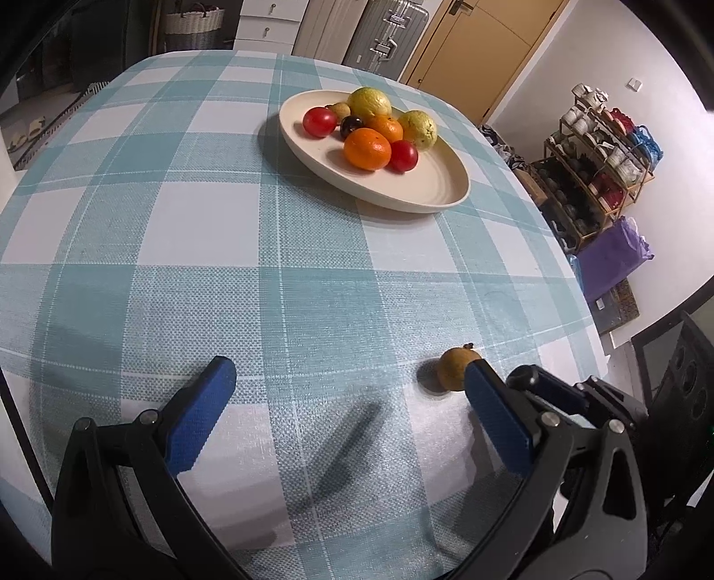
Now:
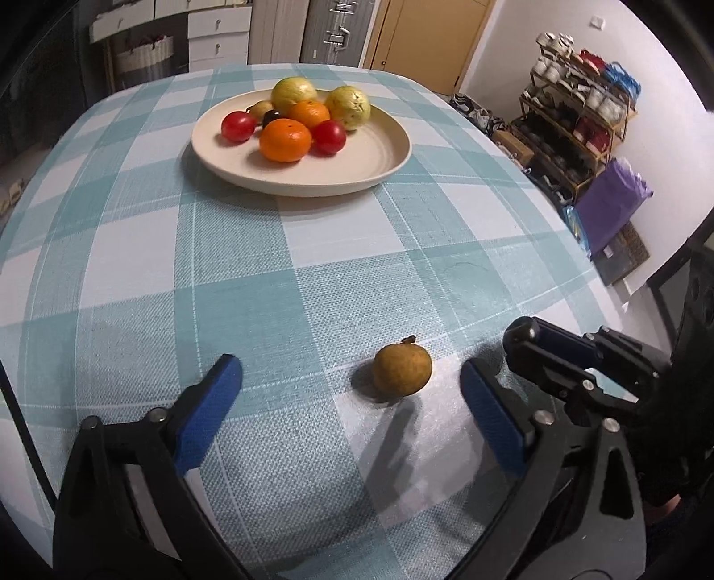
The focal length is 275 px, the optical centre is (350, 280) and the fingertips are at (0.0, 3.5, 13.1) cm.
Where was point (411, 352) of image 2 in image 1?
[474, 355]
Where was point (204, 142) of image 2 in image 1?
[287, 127]
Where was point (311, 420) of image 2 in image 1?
[385, 404]
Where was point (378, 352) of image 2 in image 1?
[444, 352]
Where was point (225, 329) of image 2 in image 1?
[312, 314]
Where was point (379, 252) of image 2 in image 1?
[439, 270]
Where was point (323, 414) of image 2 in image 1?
[394, 400]
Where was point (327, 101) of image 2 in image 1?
[400, 120]
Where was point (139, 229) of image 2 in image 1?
[215, 196]
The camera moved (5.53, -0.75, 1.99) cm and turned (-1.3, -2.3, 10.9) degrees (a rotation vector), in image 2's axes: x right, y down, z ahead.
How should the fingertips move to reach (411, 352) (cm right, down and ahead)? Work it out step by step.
Same point in image 1: (474, 355)
Lens distortion: too large to triangulate
Estimated depth ≈ 12.0 cm
Right of the camera ≈ 2.8 cm
Down from the camera ≈ 3.3 cm
Offset = (right, down, depth) − fingertips = (2.8, 3.3, 12.0) − (0.0, 3.5, 13.1) = (2.8, -0.2, -1.1) cm
Would closing now pinch that exact spot? maybe
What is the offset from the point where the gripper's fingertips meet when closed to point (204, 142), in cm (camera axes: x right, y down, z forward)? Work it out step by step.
Same point in image 1: (287, 127)
Lens distortion: too large to triangulate
Estimated depth ≈ 19.6 cm
Right of the camera ≈ -13.0 cm
Down from the camera ≈ -12.3 cm
Offset = (right, down, depth) − fingertips = (-13.0, -12.3, 19.6) − (0.0, 3.5, 13.1) = (-13.0, -15.8, 6.5) cm
Would closing now pinch that exact spot? no
